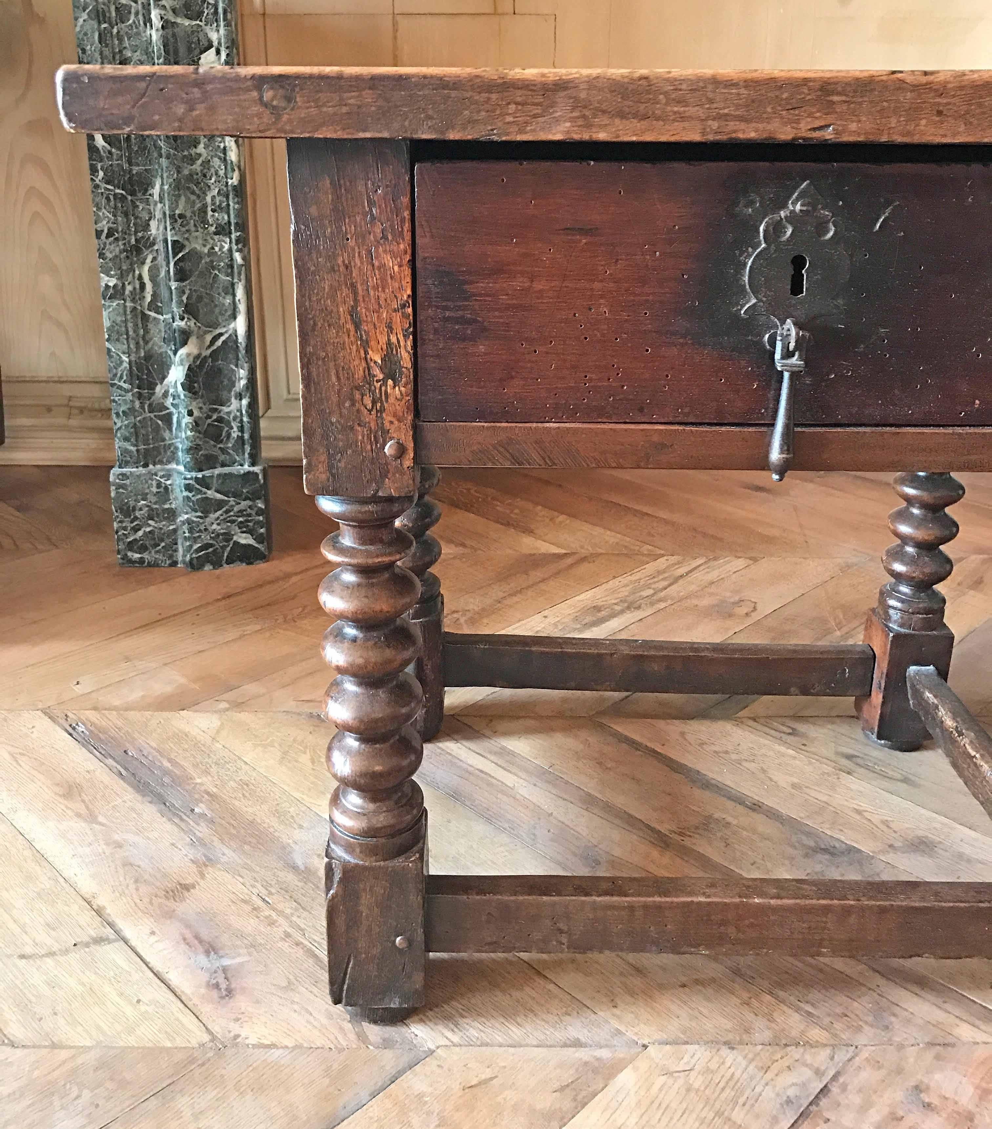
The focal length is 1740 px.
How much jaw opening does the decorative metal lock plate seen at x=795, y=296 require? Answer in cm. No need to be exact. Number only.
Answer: 7
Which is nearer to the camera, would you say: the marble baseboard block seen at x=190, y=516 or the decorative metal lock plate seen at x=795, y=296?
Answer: decorative metal lock plate
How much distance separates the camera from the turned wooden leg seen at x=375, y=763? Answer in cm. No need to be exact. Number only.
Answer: 136
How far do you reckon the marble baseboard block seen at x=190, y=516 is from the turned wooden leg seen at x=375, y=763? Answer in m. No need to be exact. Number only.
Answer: 0.94
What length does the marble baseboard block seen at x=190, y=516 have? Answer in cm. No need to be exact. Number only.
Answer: 19
